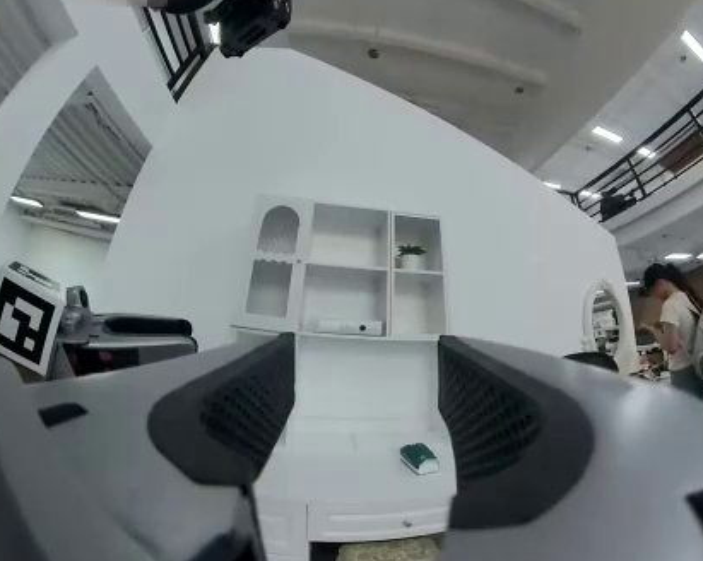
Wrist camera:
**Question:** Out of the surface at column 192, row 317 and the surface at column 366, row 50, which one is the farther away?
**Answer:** surface at column 366, row 50

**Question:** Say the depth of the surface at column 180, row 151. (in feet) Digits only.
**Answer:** 5.3

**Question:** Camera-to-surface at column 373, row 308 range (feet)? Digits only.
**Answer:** 4.9

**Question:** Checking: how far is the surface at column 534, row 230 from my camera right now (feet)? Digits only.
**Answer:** 5.8

